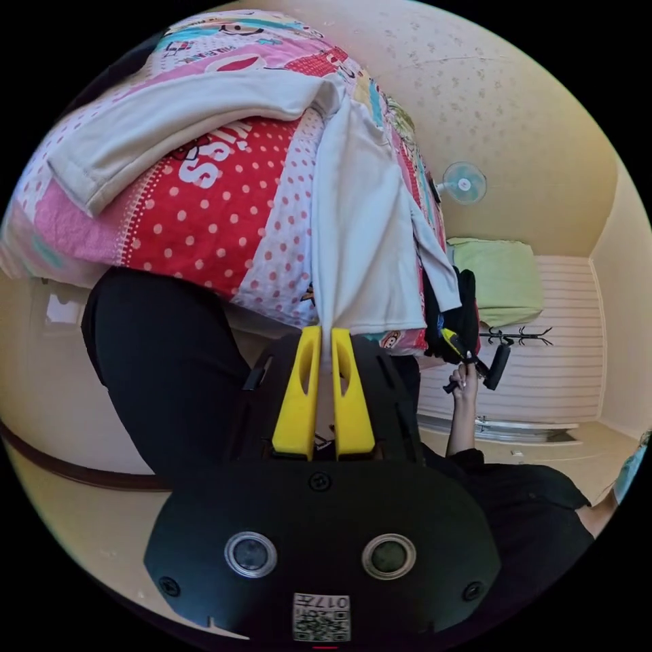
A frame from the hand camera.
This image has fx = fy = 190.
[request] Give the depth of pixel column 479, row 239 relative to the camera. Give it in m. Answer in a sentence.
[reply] From the lens, pixel column 479, row 239 is about 2.151 m away.
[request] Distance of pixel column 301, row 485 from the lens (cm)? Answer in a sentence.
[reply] The camera is separated from pixel column 301, row 485 by 4.6 cm.
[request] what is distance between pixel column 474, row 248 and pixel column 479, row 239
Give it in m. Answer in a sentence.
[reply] The Euclidean distance from pixel column 474, row 248 to pixel column 479, row 239 measures 0.239 m.
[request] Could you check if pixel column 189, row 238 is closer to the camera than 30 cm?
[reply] Yes
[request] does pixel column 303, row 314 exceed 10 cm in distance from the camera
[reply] Yes
